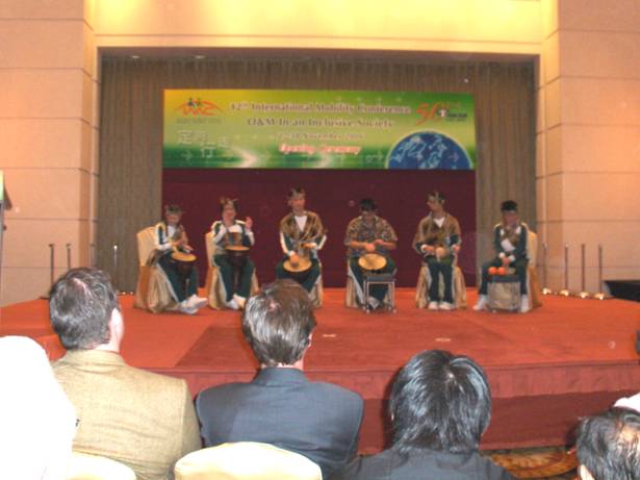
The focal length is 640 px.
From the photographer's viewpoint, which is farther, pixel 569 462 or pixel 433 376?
pixel 569 462

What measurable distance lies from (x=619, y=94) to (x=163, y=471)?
9.09 meters

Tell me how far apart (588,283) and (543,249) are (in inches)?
32.7

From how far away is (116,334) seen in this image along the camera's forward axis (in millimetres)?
1739

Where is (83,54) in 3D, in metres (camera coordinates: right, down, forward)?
(-3.20, -2.51, 8.64)

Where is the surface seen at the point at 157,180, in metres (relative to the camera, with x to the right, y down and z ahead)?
(-2.48, -0.91, 9.75)

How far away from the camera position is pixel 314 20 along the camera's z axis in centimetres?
913

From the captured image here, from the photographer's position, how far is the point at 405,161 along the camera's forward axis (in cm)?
955

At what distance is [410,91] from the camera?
977 centimetres

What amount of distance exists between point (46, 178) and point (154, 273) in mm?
3080

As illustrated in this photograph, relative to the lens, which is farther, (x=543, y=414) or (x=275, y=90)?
(x=275, y=90)

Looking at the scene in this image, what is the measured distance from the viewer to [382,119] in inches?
375

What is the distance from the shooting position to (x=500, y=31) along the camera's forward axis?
30.7 ft

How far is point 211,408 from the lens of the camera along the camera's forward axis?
172cm

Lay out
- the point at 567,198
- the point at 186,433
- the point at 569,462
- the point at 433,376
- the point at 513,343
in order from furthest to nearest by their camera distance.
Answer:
the point at 567,198 > the point at 513,343 > the point at 569,462 > the point at 186,433 > the point at 433,376

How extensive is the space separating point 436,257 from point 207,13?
4983mm

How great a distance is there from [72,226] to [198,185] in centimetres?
201

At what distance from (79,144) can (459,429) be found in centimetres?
834

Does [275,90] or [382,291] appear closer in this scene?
[382,291]

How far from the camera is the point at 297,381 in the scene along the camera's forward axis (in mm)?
1730

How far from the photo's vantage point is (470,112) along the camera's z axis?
962 centimetres

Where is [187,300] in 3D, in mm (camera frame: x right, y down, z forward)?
(-1352, 618, 6520)

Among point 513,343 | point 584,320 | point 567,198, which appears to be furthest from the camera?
point 567,198
